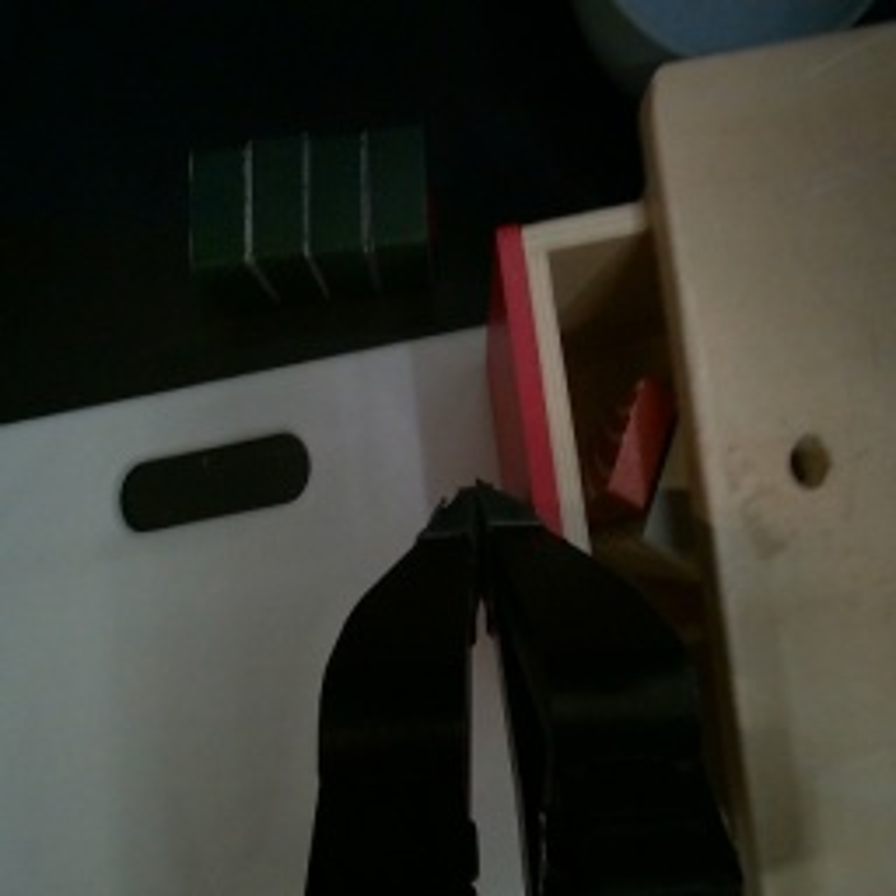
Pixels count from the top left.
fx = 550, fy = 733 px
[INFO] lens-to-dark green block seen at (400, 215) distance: 20.6 cm
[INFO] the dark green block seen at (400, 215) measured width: 2.0 cm
